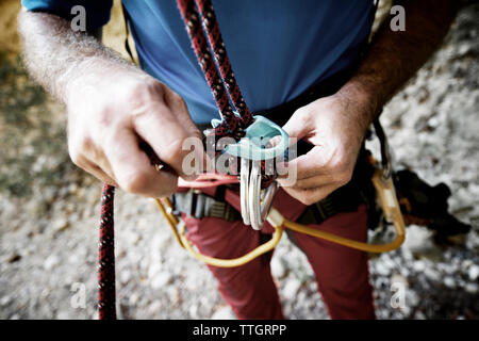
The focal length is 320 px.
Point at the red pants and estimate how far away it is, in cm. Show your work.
Location: (319, 255)
Opposite edges: (187, 236), (366, 274)
Apparent size = sqrt((366 - 187)^2 + (274 - 236)^2) = 183 px
Actual size: about 34.0 cm
Distance = focal length * actual size / apparent size = 320 * 34.0 / 183 = 59.5 cm
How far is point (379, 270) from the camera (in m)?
0.845
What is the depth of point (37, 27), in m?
0.368
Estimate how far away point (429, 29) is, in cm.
46.7
